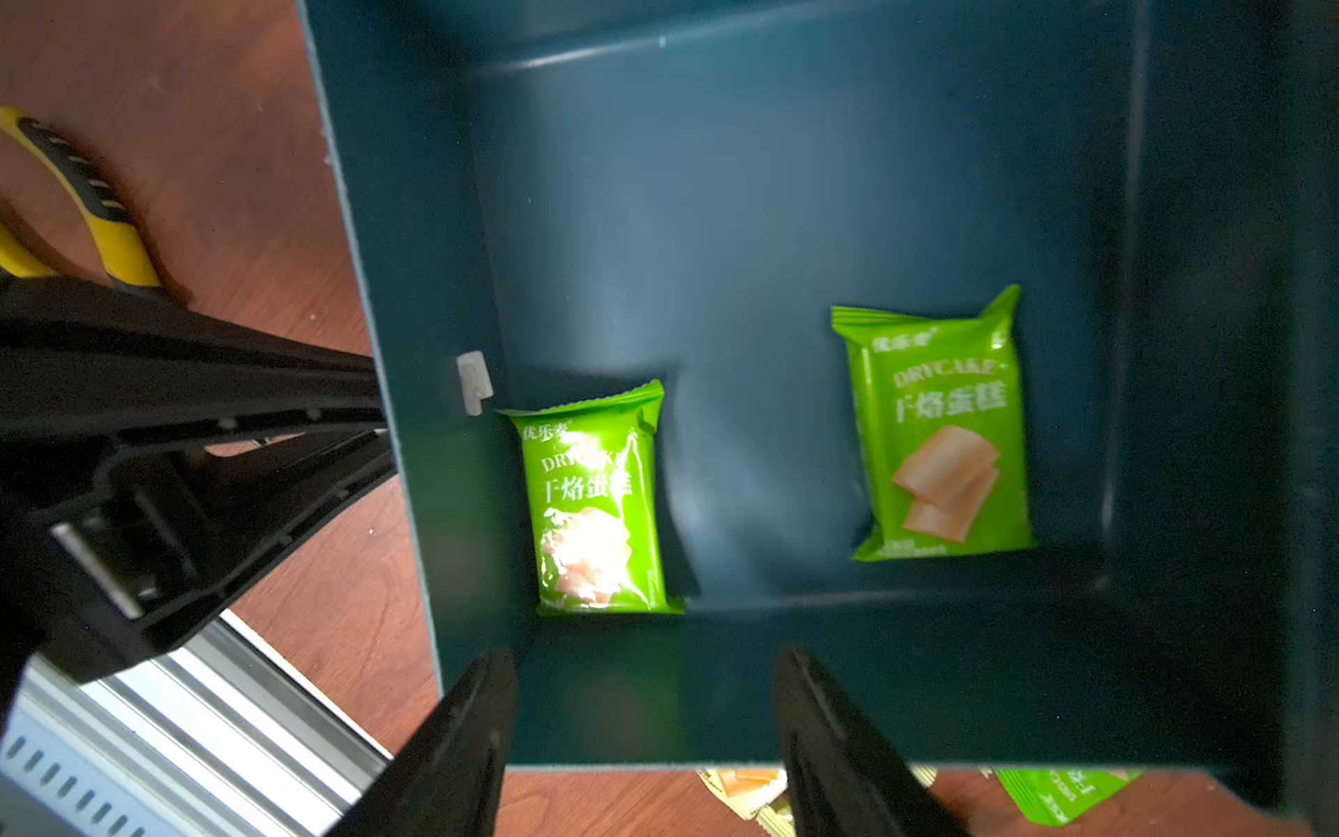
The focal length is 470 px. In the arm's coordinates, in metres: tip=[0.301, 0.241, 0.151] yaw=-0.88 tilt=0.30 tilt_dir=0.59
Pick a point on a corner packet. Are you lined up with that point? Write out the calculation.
Corner packet: at (598, 499)
Going straight down, the gripper lands at: (646, 515)
Gap right in the picture ≈ -0.019 m
Gap up in the picture ≈ 0.005 m
Picture right, in the arm's axes = (cos(yaw), sin(yaw)) = (cos(-0.88), sin(-0.88)) = (0.637, -0.771)
Picture up, in the arm's axes = (-sin(yaw), cos(yaw)) = (0.771, 0.637)
Move = gap right × picture right + gap up × picture up = -0.019 × (0.637, -0.771) + 0.005 × (0.771, 0.637) = (-0.008, 0.018) m
Target = tip + move = (0.301, 0.241) + (-0.008, 0.018) = (0.293, 0.259) m
Distance to move = √((-0.008)² + 0.018²) = 0.01970 m
Lined up (within 0.02 m)? 0.01970 < 0.02, so yes
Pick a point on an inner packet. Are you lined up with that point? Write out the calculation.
Inner packet: at (941, 429)
Going straight down, the gripper lands at: (646, 515)
Gap right in the picture ≈ 0.105 m
Gap up in the picture ≈ 0.034 m
Picture right, in the arm's axes = (cos(yaw), sin(yaw)) = (cos(-0.88), sin(-0.88)) = (0.637, -0.771)
Picture up, in the arm's axes = (-sin(yaw), cos(yaw)) = (0.771, 0.637)
Move = gap right × picture right + gap up × picture up = 0.105 × (0.637, -0.771) + 0.034 × (0.771, 0.637) = (0.093, -0.059) m
Target = tip + move = (0.301, 0.241) + (0.093, -0.059) = (0.394, 0.182) m
Distance to move = √(0.093² + (-0.059)²) = 0.110 m
Lined up (within 0.02 m)? 0.110 ≥ 0.02, so no
